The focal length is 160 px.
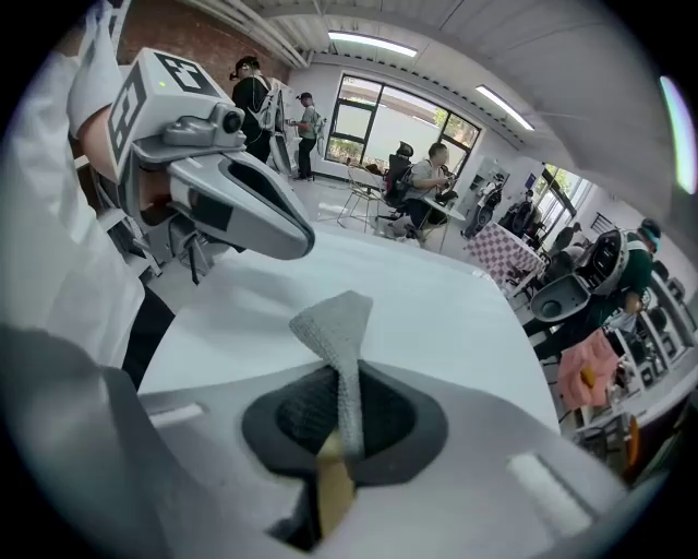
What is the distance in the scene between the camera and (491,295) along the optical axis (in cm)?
33.0

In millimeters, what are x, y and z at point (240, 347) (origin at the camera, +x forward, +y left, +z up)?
(143, 113, -72)

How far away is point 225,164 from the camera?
85mm

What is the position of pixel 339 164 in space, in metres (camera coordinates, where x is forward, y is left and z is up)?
(3.624, 0.258, 2.839)

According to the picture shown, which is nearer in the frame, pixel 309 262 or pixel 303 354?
pixel 303 354

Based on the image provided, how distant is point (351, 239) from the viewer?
331 mm

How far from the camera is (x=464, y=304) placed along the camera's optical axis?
0.926 feet

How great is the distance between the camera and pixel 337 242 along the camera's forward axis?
311 mm

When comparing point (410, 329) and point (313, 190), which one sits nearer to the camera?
point (410, 329)

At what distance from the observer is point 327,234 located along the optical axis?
326 millimetres

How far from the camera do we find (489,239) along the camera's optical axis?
69.09 inches

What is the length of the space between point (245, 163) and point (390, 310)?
0.24 metres

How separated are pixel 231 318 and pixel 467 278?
45.9 centimetres

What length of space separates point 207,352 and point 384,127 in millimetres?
4864

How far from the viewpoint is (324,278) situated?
0.793 ft

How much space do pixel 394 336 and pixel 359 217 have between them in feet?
8.13

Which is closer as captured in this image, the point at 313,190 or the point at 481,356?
the point at 481,356

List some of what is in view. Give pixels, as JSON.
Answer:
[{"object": "cloth", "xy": [336, 326]}]
